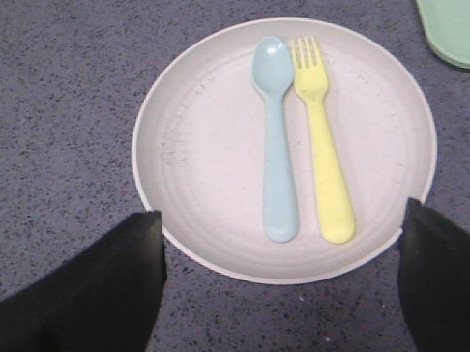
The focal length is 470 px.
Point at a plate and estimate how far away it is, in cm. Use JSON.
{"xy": [197, 143], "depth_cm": 34.2}
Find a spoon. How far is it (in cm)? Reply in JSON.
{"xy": [273, 66], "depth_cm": 36.0}
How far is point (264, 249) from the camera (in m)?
0.30
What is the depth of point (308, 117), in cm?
34.1
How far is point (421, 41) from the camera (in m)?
0.38
